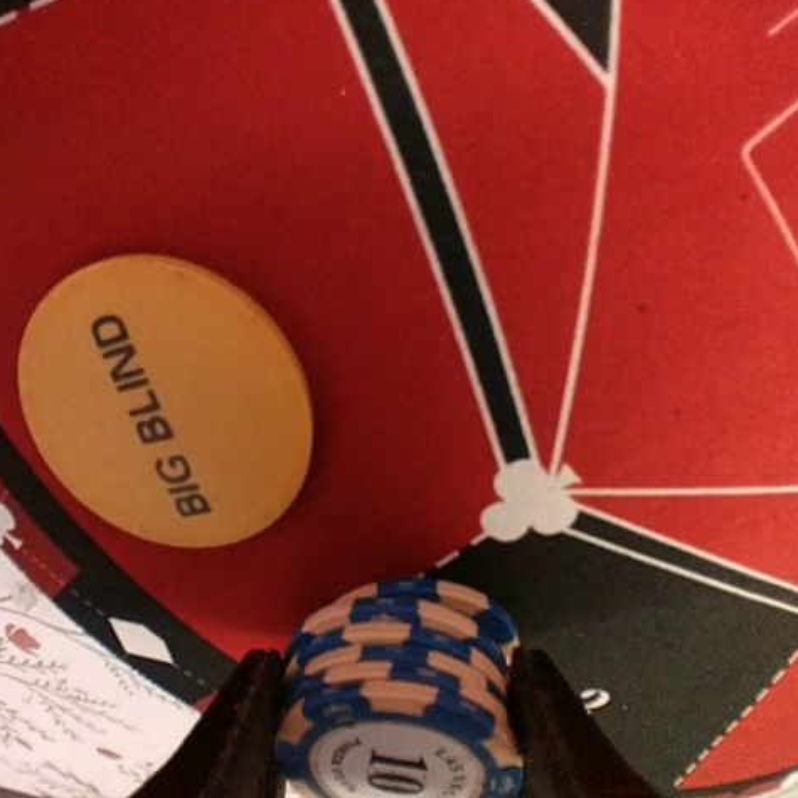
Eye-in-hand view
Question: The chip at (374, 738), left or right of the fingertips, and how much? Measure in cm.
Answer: Left: 0.3 centimeters.

